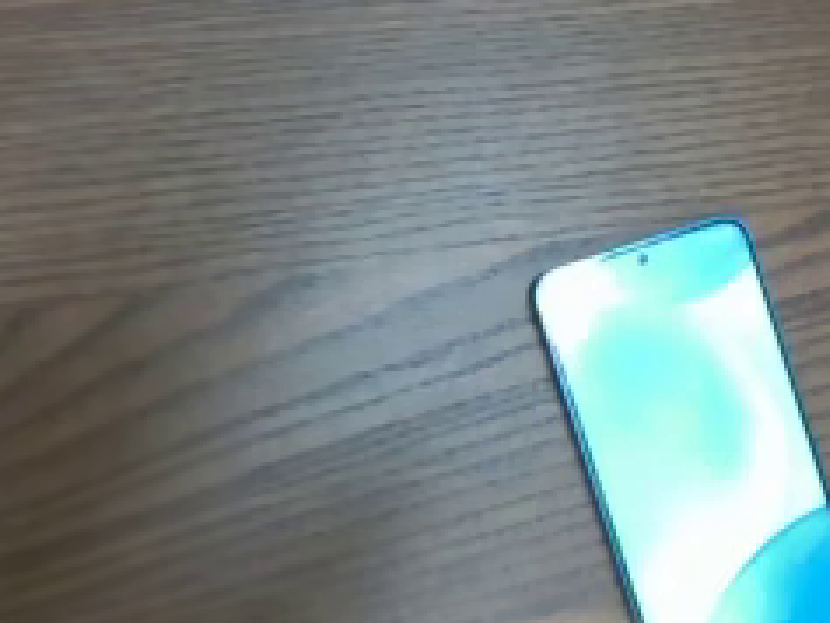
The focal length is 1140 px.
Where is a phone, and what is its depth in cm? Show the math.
Pixel: (660, 330)
Edge pixels: (601, 507), (811, 440)
Size in pixels = √((811 - 601)² + (507 - 440)²) = 220 px
Real size ≈ 7.4 cm
Depth = focal length × real size / size in pixels = 1140 × 7.4 / 220 = 38.3 cm
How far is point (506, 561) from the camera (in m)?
0.368
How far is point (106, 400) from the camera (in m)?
0.347
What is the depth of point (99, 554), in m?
0.346
